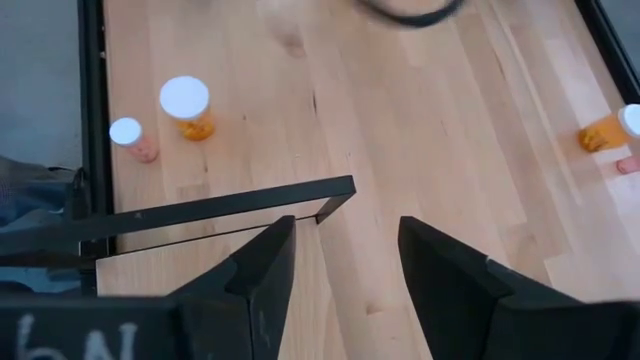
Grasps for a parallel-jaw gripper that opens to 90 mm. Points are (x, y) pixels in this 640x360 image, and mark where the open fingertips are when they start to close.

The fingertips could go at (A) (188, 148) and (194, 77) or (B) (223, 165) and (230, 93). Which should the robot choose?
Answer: A

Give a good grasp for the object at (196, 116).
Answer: [[159, 123], [221, 100]]

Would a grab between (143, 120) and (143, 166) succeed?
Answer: Yes

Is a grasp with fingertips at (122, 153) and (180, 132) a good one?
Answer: No

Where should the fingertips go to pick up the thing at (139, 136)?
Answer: [[116, 158], [157, 128]]

